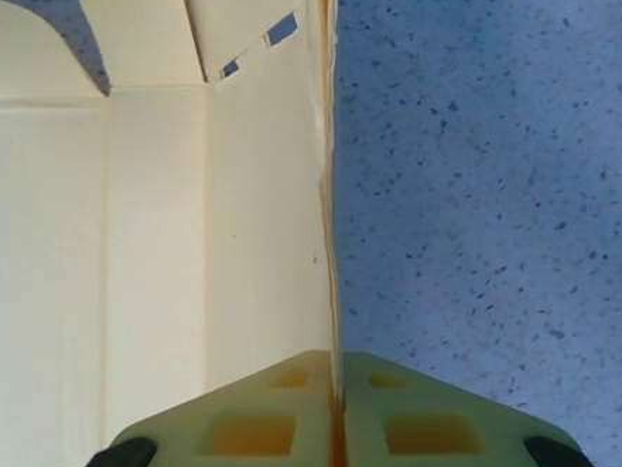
- the paper box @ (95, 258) distance (gripper tips) (centimetres): 13.8
